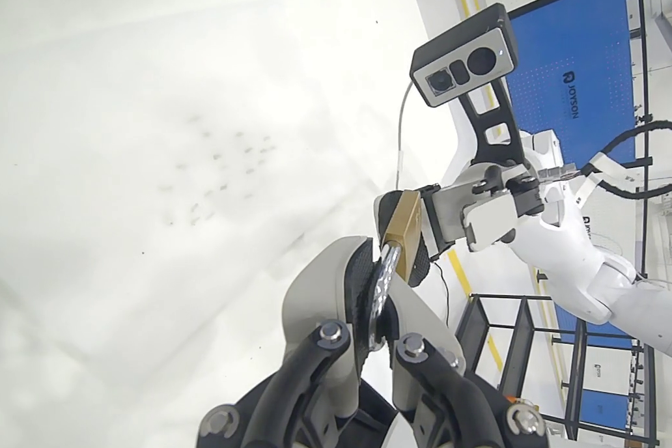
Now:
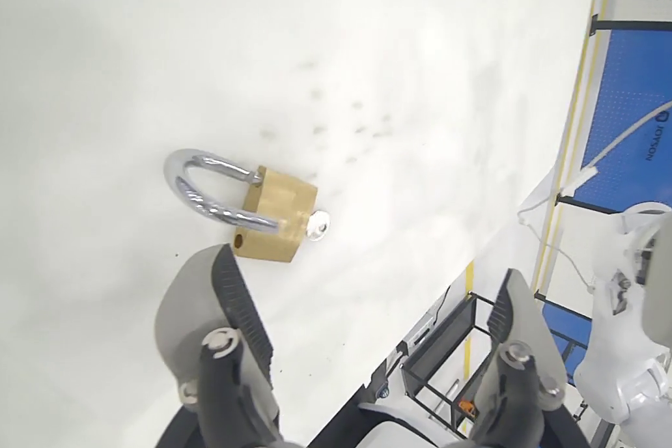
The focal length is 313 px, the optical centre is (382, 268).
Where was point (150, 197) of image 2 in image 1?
[114, 217]
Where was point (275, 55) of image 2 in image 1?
[168, 117]
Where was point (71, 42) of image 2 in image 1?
[49, 138]
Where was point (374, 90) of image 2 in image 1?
[249, 122]
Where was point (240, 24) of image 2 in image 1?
[140, 106]
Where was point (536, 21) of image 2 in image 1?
[371, 42]
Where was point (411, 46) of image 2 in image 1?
[266, 88]
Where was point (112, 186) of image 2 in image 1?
[89, 213]
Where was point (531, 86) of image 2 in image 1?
[395, 88]
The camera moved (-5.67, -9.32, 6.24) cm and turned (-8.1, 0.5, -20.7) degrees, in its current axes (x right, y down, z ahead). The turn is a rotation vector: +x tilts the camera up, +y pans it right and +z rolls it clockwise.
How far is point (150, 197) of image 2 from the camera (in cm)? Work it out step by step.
Same point in image 1: (114, 217)
Lens distortion: too large to triangulate
Estimated depth ≈ 12.5 cm
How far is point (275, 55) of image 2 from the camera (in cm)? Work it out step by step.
Same point in image 1: (168, 117)
Lens distortion: too large to triangulate
Estimated depth ≈ 13.8 cm
